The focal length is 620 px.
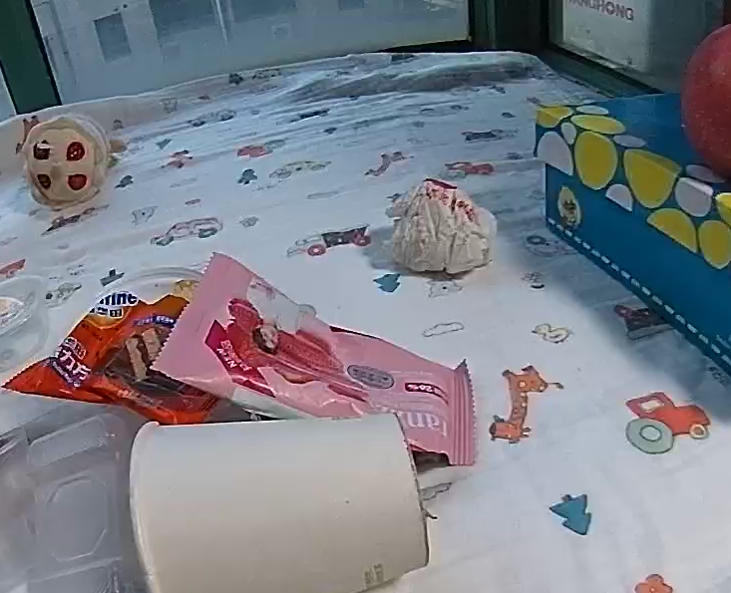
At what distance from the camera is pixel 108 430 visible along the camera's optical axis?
20.6cm

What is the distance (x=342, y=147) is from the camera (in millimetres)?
556

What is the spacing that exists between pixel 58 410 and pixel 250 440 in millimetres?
105

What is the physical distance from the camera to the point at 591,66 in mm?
735

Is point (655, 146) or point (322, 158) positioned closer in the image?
point (655, 146)

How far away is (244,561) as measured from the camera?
161 mm

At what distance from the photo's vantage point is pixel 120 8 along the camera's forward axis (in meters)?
0.659

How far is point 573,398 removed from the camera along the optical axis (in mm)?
271

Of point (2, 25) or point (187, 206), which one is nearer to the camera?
point (187, 206)

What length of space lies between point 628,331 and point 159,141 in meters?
0.528

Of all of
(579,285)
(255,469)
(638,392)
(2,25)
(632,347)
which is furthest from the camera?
(2,25)

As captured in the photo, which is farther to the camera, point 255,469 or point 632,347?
point 632,347

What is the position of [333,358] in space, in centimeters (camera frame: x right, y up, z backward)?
(-1.4, -2.6, -26.1)

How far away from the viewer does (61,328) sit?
14.33 inches

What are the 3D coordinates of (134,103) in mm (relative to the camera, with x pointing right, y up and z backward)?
(-268, 248, -687)

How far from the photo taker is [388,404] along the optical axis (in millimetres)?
248

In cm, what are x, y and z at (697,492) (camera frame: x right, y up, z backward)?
(13.8, -7.1, -21.6)

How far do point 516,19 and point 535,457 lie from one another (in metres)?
0.736

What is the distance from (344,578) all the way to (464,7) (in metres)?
0.840

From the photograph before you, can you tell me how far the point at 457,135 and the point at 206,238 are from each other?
0.852ft

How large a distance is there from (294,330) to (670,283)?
0.198m

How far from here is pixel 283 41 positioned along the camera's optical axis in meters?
0.765

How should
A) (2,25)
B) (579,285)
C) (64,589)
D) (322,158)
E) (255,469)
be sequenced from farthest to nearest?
(2,25)
(322,158)
(579,285)
(64,589)
(255,469)
